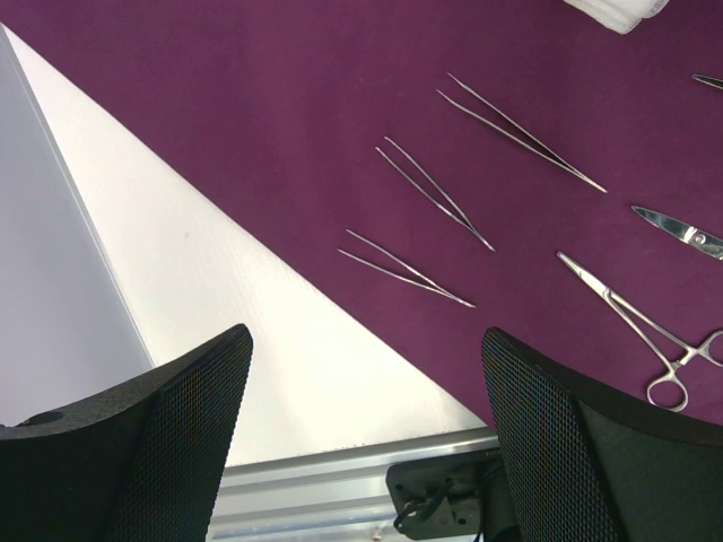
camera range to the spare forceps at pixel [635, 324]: 291 millimetres
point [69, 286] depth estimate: 349 millimetres
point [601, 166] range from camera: 266 millimetres
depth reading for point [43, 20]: 292 millimetres
